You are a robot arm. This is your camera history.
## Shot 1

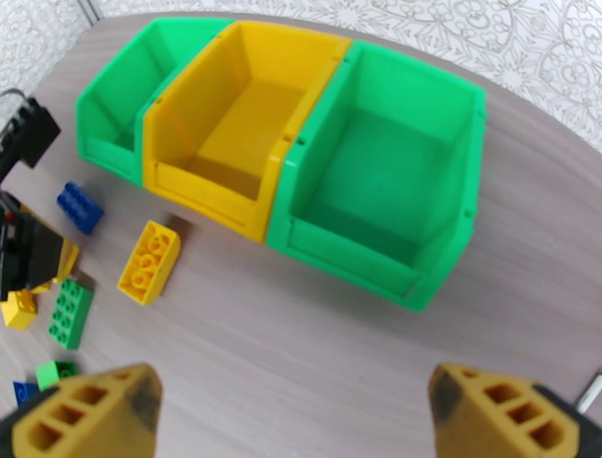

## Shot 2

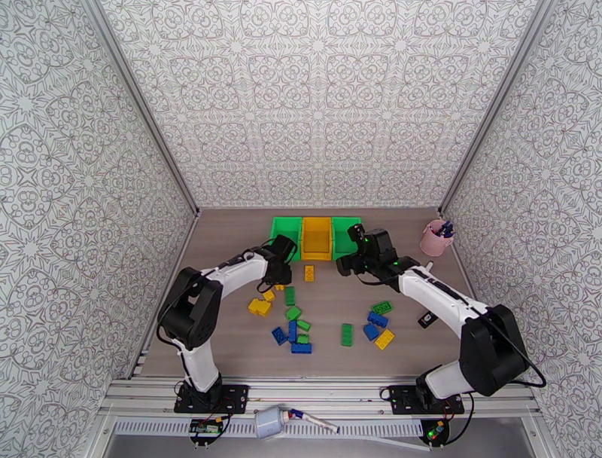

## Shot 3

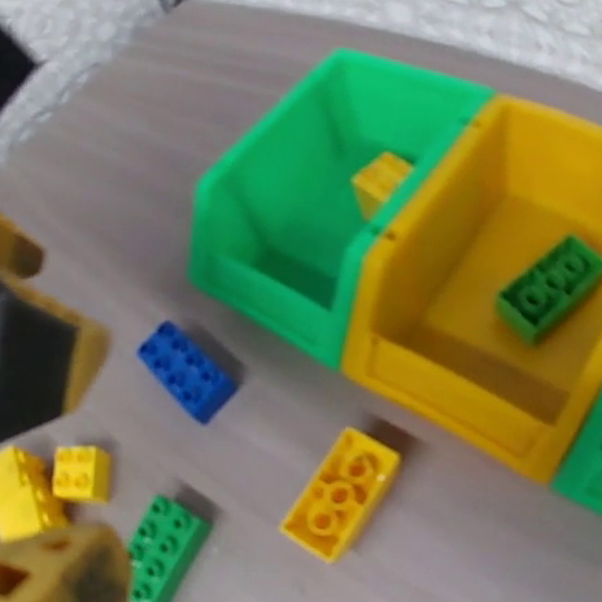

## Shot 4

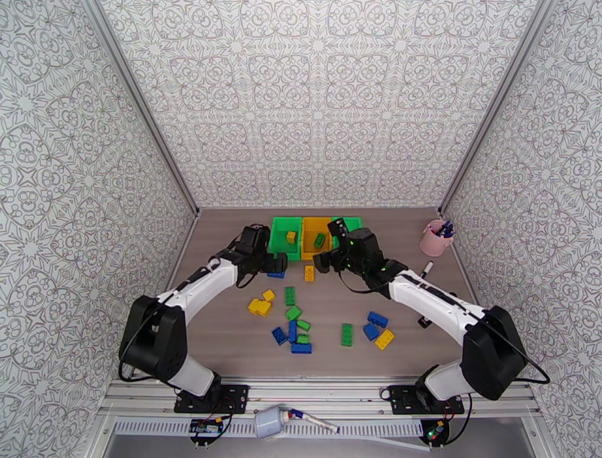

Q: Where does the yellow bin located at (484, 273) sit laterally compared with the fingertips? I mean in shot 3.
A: Should be 2.3 in to the right.
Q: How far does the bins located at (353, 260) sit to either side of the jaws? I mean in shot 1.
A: 1.3 in to the right, approximately.
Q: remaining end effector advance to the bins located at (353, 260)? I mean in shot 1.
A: 4.5 in ahead.
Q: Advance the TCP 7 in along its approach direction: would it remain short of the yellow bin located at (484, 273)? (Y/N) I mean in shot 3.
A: Y
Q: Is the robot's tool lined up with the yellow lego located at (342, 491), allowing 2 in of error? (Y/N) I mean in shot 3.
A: N
